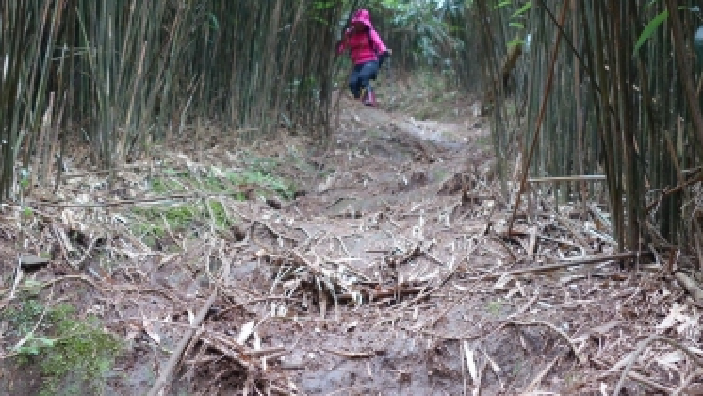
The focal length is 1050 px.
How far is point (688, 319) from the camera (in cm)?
281.6
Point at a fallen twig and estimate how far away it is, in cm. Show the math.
Pixel: (556, 266)
Opposite edges: (474, 278), (637, 253)
Size in the image = sqrt((637 - 474)^2 + (278 - 253)^2) = 165 px
Physical size: about 52.4 cm
Depth = focal length * physical size / size in the image = 1050 * 52.4 / 165 = 333.5 cm
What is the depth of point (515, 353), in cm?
298.6
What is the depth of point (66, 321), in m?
3.102
